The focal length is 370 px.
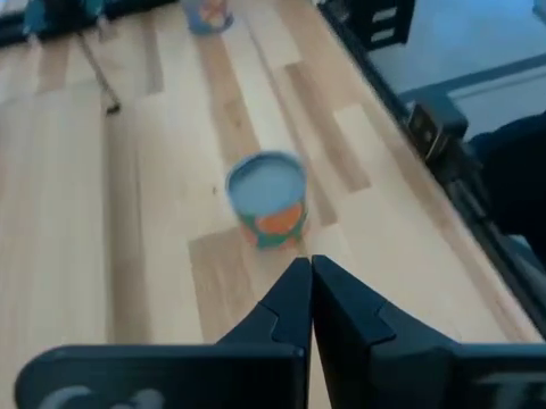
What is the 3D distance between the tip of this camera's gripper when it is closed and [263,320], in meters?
0.045

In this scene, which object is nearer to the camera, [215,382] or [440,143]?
[215,382]

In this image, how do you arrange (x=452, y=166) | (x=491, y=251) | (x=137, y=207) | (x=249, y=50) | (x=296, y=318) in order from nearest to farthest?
(x=296, y=318) < (x=491, y=251) < (x=452, y=166) < (x=137, y=207) < (x=249, y=50)

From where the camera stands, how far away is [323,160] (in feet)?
1.209

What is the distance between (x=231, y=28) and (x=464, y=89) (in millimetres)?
1457

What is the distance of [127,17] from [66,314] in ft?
1.637

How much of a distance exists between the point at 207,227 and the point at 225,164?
0.251ft

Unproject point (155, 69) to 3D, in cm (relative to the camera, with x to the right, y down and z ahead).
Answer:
(-15.7, -18.0, 49.2)

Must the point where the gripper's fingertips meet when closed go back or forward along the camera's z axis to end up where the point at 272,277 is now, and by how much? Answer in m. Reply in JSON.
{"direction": "forward", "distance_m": 0.196}

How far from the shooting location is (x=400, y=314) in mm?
69

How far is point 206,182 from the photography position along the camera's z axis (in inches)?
14.61

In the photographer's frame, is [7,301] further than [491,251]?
No

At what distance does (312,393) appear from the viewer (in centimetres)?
25.3

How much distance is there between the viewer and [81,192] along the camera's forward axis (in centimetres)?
32.4

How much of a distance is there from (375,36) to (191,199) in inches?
22.07

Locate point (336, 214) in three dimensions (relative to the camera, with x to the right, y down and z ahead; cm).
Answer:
(5.7, 0.9, 33.2)

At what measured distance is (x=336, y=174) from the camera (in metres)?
0.357

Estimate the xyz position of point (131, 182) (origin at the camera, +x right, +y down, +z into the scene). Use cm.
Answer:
(-14.7, -2.3, 38.3)

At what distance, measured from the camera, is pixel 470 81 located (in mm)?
1657

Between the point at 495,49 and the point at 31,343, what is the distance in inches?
83.85

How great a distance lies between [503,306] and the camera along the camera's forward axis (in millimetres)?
270

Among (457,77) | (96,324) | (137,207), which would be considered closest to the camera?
(96,324)

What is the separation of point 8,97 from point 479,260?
59.3 cm

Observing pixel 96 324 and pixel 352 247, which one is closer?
pixel 96 324

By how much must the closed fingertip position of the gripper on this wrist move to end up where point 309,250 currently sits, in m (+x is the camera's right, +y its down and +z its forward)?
(0.021, 0.019, 0.206)

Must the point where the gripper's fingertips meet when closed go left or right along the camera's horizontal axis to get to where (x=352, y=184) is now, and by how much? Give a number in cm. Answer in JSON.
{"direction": "right", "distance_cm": 6.4}

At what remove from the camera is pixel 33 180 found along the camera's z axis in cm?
33.8
